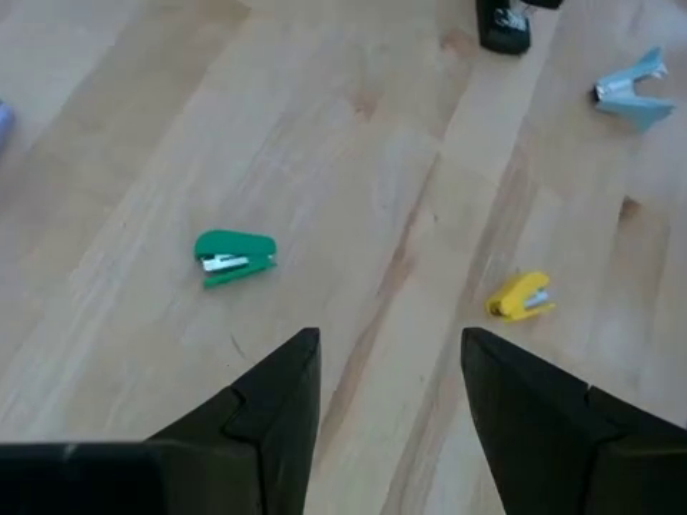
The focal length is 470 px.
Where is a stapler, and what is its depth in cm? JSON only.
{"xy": [234, 255], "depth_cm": 22.5}
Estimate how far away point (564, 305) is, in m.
0.294
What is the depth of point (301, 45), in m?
0.277
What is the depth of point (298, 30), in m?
0.279
